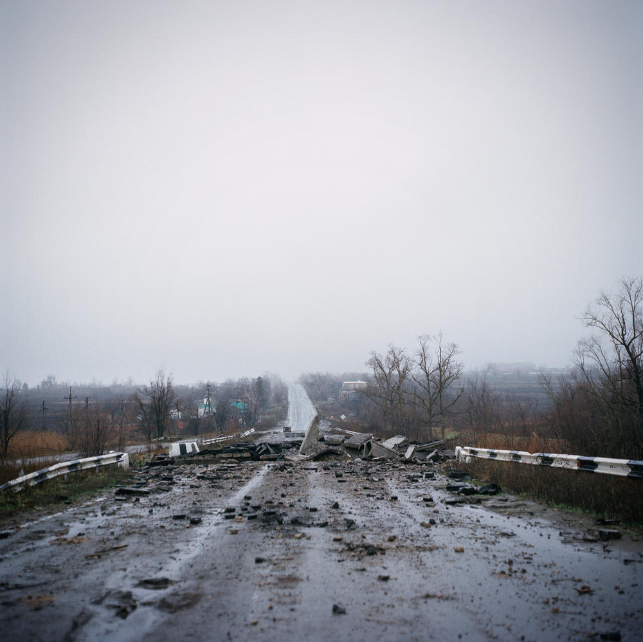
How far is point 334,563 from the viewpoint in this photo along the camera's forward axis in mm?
4918

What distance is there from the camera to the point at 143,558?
507 cm

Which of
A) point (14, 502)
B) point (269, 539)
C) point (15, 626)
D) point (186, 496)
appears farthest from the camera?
point (186, 496)

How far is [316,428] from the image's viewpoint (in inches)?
877

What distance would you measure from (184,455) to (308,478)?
7.61 metres

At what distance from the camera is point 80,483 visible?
10234mm

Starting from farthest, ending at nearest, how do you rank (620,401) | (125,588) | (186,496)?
1. (620,401)
2. (186,496)
3. (125,588)

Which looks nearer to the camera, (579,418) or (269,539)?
(269,539)

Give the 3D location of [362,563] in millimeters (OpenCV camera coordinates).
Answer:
(491, 2920, 4934)

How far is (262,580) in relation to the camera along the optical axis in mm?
4371

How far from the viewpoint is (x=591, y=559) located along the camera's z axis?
5.00 m

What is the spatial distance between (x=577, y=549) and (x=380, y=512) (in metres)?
3.28

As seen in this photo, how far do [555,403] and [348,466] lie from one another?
16706mm

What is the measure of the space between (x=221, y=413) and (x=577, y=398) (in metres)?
42.9

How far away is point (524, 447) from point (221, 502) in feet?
39.4

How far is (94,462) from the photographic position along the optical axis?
1187cm

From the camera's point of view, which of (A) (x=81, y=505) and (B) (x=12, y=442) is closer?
(A) (x=81, y=505)

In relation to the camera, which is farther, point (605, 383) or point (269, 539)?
point (605, 383)

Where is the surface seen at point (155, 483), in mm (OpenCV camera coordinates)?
(-4488, 4401, 11117)

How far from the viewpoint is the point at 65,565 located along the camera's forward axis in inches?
188

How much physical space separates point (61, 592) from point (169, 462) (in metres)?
12.5

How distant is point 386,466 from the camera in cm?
1564

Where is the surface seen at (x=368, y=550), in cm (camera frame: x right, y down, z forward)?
(61, 302, 540)
